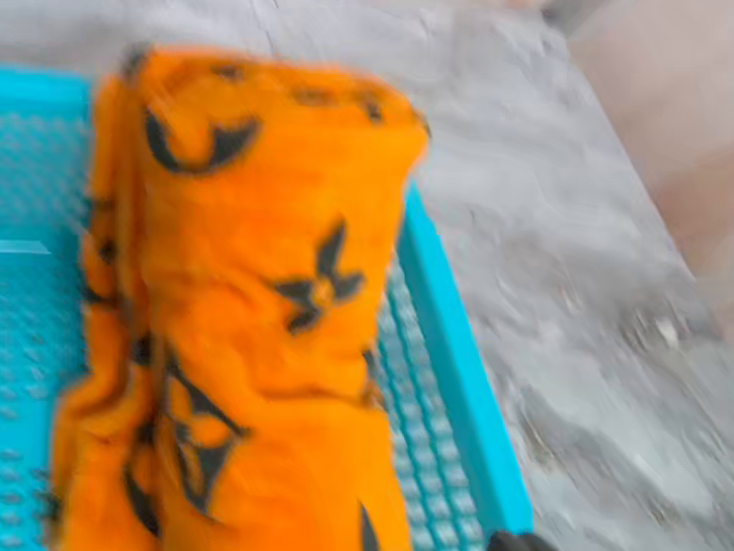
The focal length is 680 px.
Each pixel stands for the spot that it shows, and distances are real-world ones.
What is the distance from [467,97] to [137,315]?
0.388 meters

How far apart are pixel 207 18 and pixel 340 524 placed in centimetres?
35.1

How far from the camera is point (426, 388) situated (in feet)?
1.143

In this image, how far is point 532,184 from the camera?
2.012 feet

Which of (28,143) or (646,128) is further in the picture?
(646,128)

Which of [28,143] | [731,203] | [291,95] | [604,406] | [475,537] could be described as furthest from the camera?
[731,203]

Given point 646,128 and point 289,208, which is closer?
point 289,208

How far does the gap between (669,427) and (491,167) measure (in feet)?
0.680

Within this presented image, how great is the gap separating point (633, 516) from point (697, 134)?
362 mm

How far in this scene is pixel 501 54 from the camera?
67.5 centimetres

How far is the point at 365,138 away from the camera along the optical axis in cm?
27.8

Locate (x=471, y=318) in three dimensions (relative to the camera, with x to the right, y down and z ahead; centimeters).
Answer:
(6.3, 2.4, 51.5)

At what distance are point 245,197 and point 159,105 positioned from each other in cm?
5.0

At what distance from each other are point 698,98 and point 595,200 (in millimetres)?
163

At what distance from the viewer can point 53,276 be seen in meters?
0.352

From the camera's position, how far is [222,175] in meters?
0.261

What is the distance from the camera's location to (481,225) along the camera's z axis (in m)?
0.559

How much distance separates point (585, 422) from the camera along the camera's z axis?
53.5cm

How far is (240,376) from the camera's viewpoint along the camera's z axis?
284 millimetres

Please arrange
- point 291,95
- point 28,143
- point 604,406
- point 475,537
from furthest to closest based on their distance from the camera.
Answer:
point 604,406, point 475,537, point 28,143, point 291,95

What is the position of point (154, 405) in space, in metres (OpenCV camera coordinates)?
(-0.102, 0.059, 0.324)

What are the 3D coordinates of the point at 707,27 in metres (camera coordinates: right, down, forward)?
(0.297, -0.218, 0.711)

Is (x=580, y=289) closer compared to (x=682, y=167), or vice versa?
(x=580, y=289)
